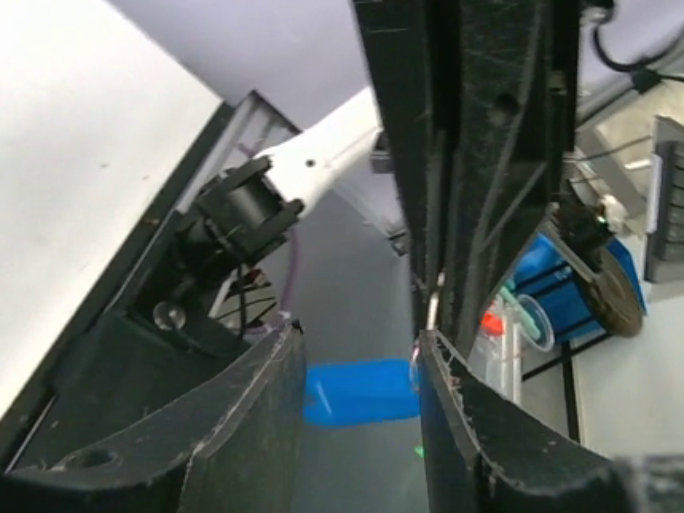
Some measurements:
### How far away from the viewer does the point at <0, 336> sit? Give it in cm. Digits only.
48.5

### From where the camera stands, is the point at <211, 392> or the point at <614, 430> closer?
point at <211, 392>

### Depth reading at the point at <676, 287>? Give it in cm. Digits only.
69.4

### how far away is the point at <378, 478> from the camera in this shot
Give it in cm. Digits only.
67.8

### What's the distance between the point at <614, 430> and the point at <503, 139>? Give it in cm. Digits only.
265.5

